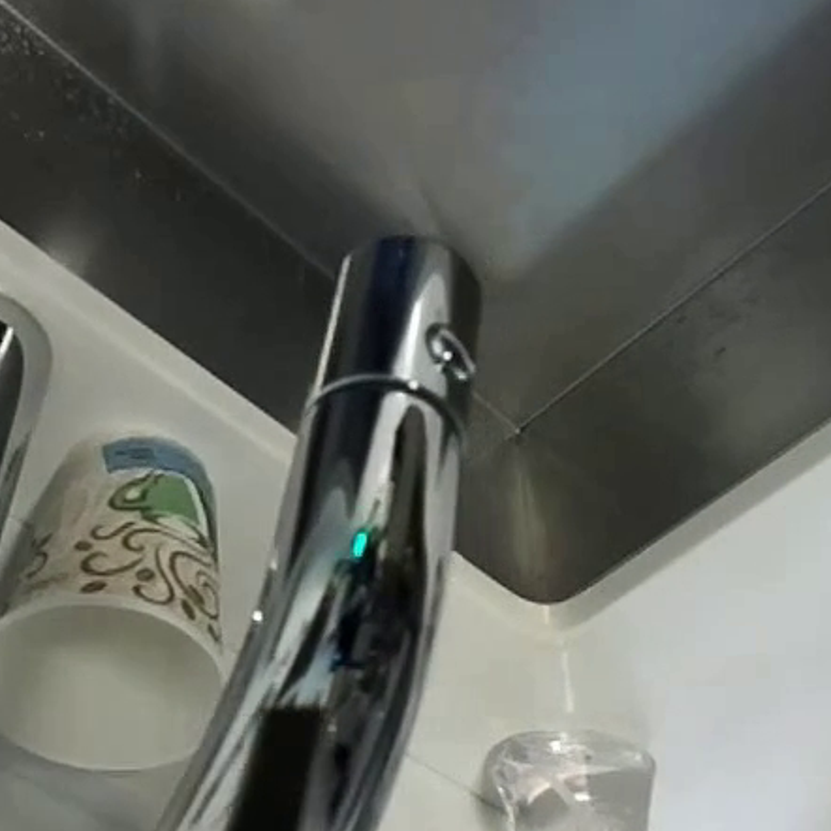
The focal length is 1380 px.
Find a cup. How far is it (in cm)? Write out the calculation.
Pixel: (94, 674)
Endpoints: (59, 762), (186, 450)
Apparent size = sqrt((186 - 59)**2 + (762 - 450)**2) = 337 px
Physical size ~ 12.8 cm
Depth = focal length * physical size / apparent size = 1380 * 12.8 / 337 = 52.4 cm
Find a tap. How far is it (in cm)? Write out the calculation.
Pixel: (337, 645)
Endpoints: (273, 547), (439, 601)
Apparent size = sqrt((439 - 273)**2 + (601 - 547)**2) = 175 px
Physical size ~ 2.8 cm
Depth = focal length * physical size / apparent size = 1380 * 2.8 / 175 = 22.1 cm
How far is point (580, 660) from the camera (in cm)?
67.7
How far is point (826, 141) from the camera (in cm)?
68.0
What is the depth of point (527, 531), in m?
0.720
